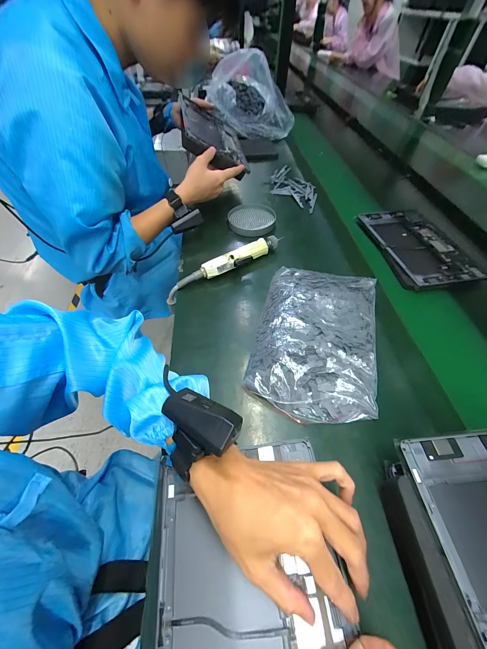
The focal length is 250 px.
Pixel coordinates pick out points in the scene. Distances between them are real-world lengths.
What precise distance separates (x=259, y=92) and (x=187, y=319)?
108.4 cm

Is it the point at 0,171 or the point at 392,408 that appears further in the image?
the point at 0,171

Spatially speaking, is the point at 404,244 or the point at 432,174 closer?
the point at 404,244

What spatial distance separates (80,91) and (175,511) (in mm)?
582

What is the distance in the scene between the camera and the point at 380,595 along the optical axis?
0.237 metres

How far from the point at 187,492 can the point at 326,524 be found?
0.145 meters

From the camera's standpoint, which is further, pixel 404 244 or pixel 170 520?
pixel 404 244

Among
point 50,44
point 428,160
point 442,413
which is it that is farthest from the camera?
point 428,160

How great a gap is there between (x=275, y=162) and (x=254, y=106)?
1.398 feet

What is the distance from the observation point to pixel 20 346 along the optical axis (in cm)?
21.1

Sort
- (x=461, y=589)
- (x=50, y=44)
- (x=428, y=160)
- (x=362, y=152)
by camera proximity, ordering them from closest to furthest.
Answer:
(x=461, y=589) < (x=50, y=44) < (x=362, y=152) < (x=428, y=160)

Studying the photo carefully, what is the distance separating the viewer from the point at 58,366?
0.242m

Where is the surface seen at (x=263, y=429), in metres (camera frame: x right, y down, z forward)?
(0.026, 0.138, 0.333)

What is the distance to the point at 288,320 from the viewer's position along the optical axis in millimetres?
412

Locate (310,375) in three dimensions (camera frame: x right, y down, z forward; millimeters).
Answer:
(96, 73, 365)

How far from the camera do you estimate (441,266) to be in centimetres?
52.2

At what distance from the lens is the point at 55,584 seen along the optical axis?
206mm

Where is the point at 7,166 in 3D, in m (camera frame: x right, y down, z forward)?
(-0.417, -0.278, 0.449)

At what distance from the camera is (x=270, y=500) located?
20.7 centimetres

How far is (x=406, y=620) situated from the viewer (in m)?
0.227

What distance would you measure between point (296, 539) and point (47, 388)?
246mm

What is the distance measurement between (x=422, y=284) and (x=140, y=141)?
2.182 ft

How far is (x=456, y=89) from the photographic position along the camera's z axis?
137.8 centimetres
